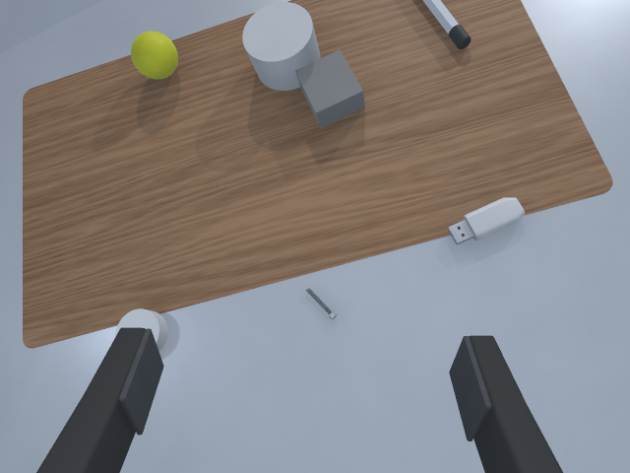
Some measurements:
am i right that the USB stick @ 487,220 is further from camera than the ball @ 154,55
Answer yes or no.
no

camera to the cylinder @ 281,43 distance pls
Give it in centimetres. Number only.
30.5

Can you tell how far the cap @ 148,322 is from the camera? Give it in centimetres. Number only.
28.5

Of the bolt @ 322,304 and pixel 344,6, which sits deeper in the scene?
pixel 344,6

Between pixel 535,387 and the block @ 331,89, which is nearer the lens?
pixel 535,387

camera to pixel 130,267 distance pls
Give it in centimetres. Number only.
31.2

